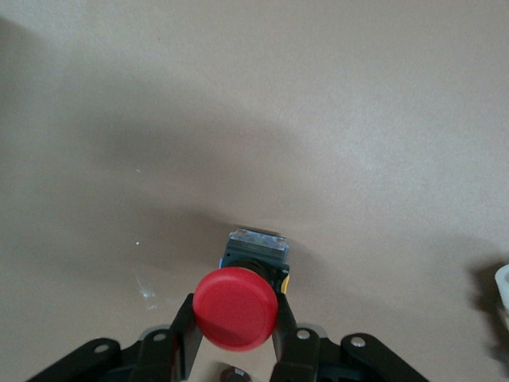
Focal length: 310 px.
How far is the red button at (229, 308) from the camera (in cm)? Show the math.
True size: about 3.7 cm
Edges: (193, 308), (277, 308)
Apparent size = 277 - 193 = 84 px
Distance = focal length * true size / apparent size = 310 * 3.7 / 84 = 13.7 cm
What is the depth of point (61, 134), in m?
0.206
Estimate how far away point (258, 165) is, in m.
0.207
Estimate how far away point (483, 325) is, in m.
0.227
